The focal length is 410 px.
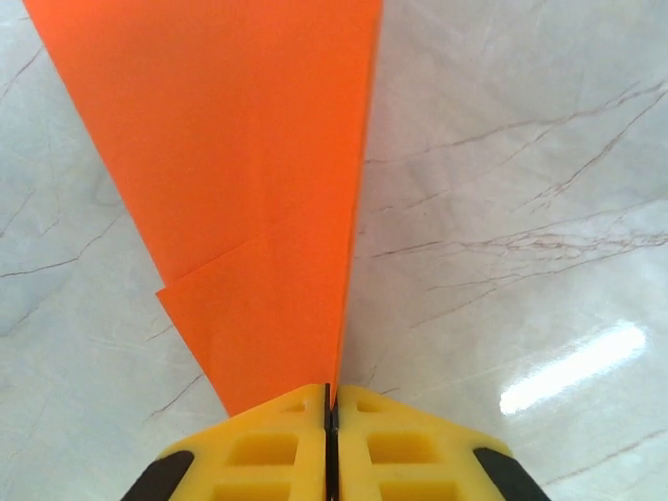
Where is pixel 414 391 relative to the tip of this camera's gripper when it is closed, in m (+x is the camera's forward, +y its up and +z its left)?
(0.011, 0.000, -0.021)

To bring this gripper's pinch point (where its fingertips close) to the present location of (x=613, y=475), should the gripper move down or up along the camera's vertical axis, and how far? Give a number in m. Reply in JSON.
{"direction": "down", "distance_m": 0.018}

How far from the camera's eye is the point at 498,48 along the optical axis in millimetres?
98

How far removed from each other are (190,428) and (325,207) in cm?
7.1

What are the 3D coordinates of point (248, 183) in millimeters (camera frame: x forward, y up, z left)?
(105, 18, 20)

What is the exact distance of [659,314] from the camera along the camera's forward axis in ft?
0.31

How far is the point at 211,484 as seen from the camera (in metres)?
0.06

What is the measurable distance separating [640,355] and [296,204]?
0.09m

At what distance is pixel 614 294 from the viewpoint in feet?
0.32

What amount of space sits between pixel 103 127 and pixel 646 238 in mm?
141

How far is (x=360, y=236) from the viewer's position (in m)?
0.10

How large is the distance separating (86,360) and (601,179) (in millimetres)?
144

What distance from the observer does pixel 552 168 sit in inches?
3.83

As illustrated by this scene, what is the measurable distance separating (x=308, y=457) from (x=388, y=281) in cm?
5.2

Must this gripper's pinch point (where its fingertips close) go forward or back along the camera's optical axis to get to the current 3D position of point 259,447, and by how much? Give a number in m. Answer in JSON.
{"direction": "back", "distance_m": 0.024}

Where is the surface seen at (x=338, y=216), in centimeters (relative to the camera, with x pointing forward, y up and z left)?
(10.4, 0.9, -0.3)

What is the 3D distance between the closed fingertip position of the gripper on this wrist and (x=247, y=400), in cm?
2.7

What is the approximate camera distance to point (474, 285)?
10.1 centimetres

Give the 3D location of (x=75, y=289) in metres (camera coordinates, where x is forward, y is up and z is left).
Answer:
(0.117, -0.011, 0.072)

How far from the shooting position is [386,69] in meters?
0.10

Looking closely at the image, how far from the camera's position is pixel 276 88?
10.4cm
